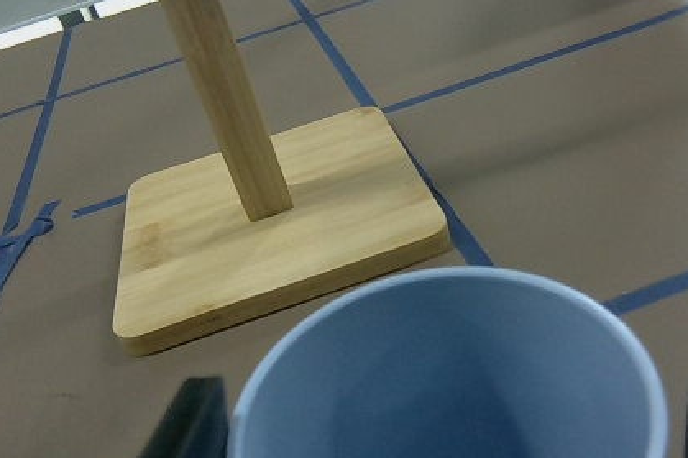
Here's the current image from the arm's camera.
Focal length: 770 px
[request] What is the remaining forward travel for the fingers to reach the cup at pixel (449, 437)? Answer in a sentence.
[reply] Only counting the approach direction, the cup at pixel (449, 437) is forward of the fingertip plane by 0.7 inches.
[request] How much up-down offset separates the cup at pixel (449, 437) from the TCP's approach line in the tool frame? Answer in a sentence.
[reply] To line the gripper up with the cup at pixel (449, 437) in its own frame, it must move 0.8 inches down.
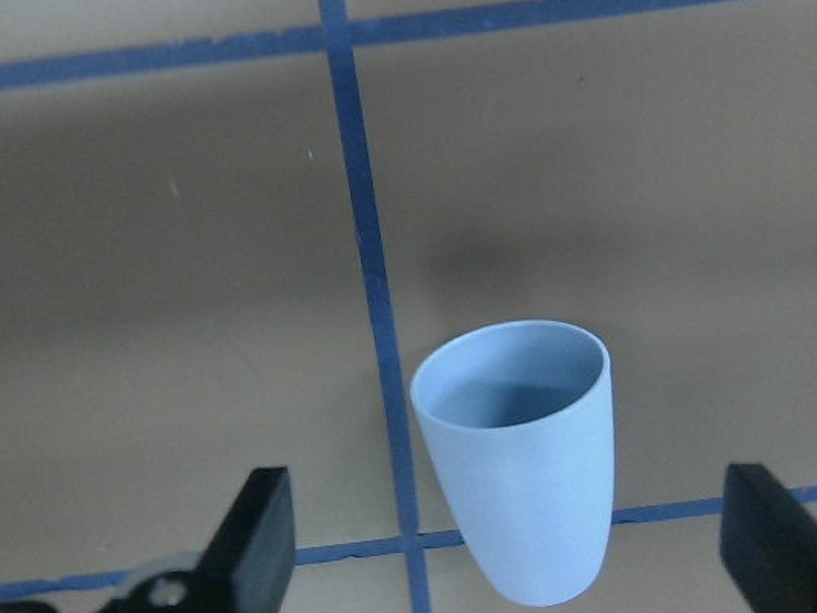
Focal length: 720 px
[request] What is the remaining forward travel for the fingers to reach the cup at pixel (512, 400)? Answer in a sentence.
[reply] Only counting the approach direction, the cup at pixel (512, 400) is forward of the fingertip plane by 6.3 inches.
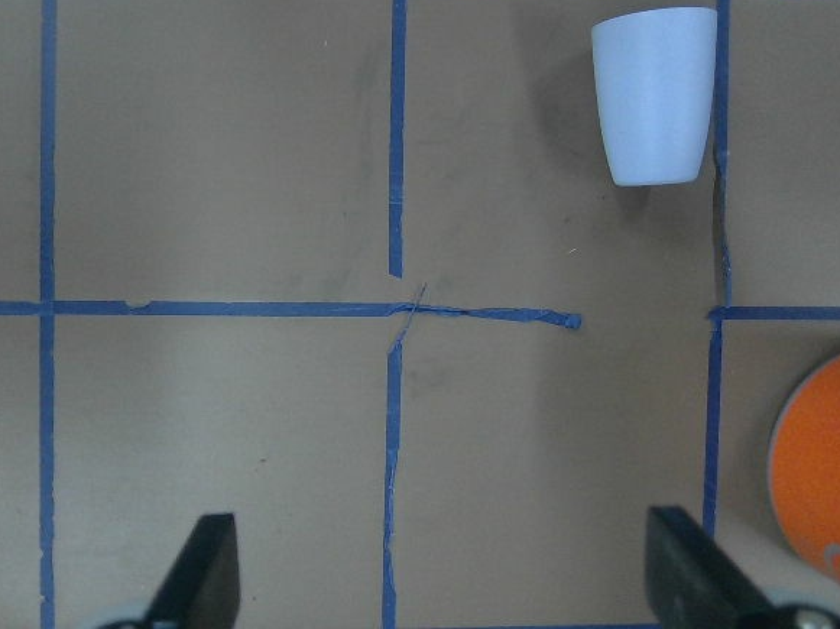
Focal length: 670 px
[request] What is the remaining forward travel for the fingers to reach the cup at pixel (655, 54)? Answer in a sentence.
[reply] Only counting the approach direction, the cup at pixel (655, 54) is forward of the fingertip plane by 11.0 inches.
